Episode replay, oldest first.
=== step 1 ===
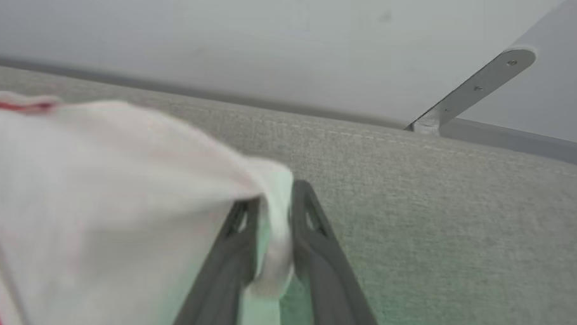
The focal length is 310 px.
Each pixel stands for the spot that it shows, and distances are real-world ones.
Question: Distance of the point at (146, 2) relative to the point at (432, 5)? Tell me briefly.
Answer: Looks like 195 mm.

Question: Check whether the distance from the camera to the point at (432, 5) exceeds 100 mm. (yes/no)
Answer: yes

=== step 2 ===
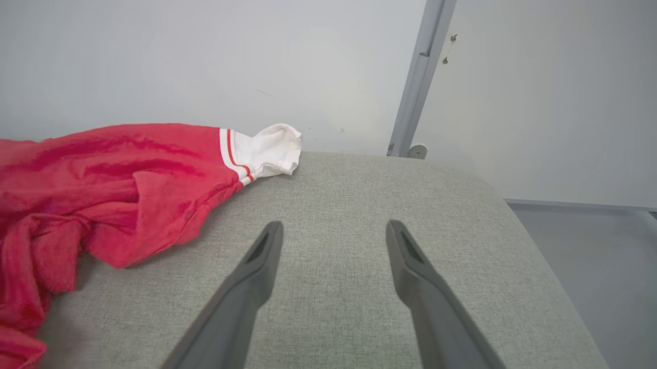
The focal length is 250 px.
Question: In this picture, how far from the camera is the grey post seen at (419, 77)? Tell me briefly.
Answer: Looks like 502 mm.

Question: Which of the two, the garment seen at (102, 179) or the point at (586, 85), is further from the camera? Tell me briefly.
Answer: The point at (586, 85), it's more distant.

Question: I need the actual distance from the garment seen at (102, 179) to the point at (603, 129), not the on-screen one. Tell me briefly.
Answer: Estimated: 968 mm.

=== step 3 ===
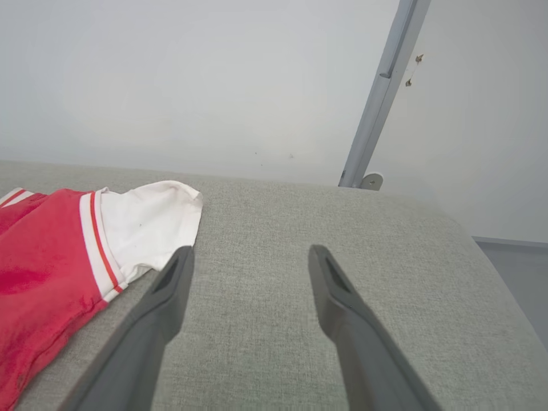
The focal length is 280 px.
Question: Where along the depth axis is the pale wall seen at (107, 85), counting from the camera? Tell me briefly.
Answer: Somewhere near 415 mm.

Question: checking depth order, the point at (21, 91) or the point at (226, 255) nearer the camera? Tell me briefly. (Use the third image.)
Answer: The nearer one is the point at (226, 255).

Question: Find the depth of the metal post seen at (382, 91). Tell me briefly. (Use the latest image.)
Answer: Around 518 mm.

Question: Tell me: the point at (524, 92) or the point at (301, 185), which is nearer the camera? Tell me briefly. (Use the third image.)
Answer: The point at (301, 185) sits closer.

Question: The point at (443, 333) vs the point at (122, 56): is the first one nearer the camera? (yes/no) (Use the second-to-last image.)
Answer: yes

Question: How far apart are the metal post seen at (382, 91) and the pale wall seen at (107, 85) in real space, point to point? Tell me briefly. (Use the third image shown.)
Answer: Close to 464 mm.

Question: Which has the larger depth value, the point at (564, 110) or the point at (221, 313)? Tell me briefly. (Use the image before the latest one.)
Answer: The more distant is the point at (564, 110).

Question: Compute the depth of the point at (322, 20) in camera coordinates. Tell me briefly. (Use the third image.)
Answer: It's 385 mm away.

